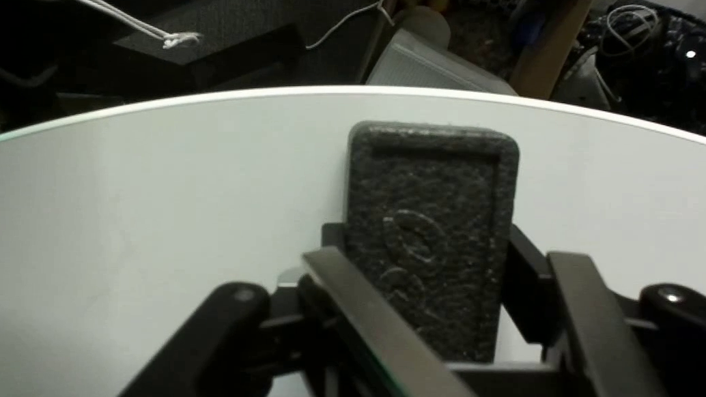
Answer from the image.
1. Which is farther away in this picture, the spot at pixel <347, 46> or the spot at pixel <617, 37>?
The more distant is the spot at pixel <347, 46>.
2. In this picture, how far from the camera is the spot at pixel <237, 99>? (in meters)
Depth: 0.183 meters.
3. How far does the spot at pixel <299, 250> lie from the point of view of this shot? (in meters)
Depth: 0.201 meters.
